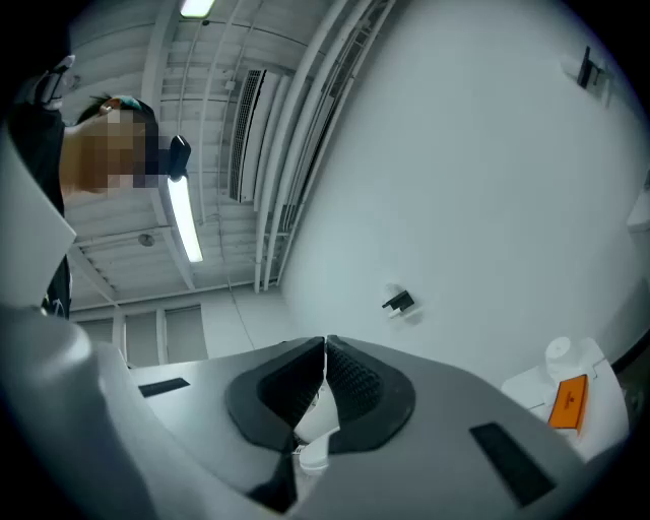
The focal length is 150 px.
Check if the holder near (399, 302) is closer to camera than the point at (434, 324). No
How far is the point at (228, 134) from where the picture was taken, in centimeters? ~110.5 centimeters
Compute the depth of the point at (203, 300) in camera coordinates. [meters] ~2.446 meters
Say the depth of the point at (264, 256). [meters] ~2.345 meters
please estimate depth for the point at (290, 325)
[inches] ~106.8 inches
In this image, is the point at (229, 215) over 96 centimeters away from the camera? Yes
